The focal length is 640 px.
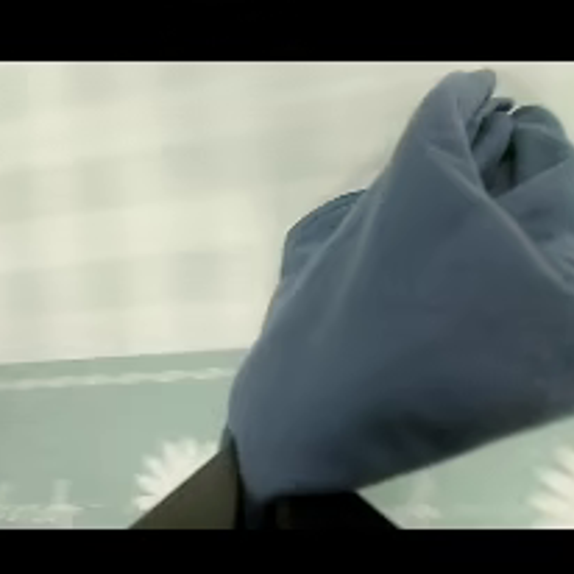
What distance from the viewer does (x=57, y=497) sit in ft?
1.88

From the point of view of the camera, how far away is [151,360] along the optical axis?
1.713 ft

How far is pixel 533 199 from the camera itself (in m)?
0.41

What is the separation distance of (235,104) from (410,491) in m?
0.31

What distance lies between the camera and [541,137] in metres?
0.42

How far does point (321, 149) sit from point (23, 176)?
0.835ft

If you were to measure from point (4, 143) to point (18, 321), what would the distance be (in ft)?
0.50

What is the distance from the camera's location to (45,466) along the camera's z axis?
1.870 ft

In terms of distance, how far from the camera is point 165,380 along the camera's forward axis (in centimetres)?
52.1

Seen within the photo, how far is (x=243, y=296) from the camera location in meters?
0.49

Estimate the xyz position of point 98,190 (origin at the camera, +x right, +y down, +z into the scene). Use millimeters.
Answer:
(-152, -78, 515)

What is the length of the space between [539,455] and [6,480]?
1.534ft

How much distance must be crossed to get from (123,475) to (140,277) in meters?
0.18

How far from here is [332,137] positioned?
45.8 cm

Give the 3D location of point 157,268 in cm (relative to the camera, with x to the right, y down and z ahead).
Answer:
(-10.4, -1.5, 51.0)

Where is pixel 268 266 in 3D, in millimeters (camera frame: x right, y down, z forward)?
(-14, -16, 483)

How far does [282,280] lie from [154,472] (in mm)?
207

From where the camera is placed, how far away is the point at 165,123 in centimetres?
49.0
